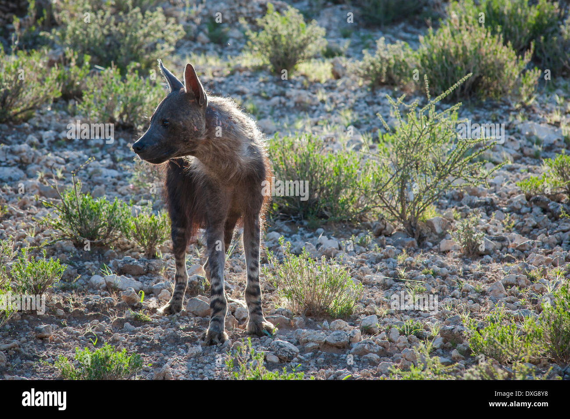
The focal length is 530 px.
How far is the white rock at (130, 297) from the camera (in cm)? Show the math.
Opposite edges: (124, 290), (136, 305)
Actual size ≈ 18.4 cm
Size in pixels = √((136 - 124)² + (305 - 290)²) = 19 px
Depth = focal length × actual size / size in pixels = 530 × 18.4 / 19 = 513.3 cm
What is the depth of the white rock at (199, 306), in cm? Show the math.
Opposite edges: (186, 303), (210, 312)
Actual size ≈ 24.9 cm
Size in pixels = √((210 - 186)² + (312 - 303)²) = 26 px
Depth = focal length × actual size / size in pixels = 530 × 24.9 / 26 = 507.6 cm
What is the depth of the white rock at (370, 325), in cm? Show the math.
Opposite edges: (370, 315), (370, 334)
Actual size ≈ 16.8 cm
Size in pixels = 334 - 315 = 19 px
Depth = focal length × actual size / size in pixels = 530 × 16.8 / 19 = 468.6 cm
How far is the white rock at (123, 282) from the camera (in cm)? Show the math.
Opposite edges: (105, 281), (142, 285)
Actual size ≈ 39.4 cm
Size in pixels = √((142 - 105)² + (285 - 281)²) = 37 px
Depth = focal length × actual size / size in pixels = 530 × 39.4 / 37 = 564.4 cm
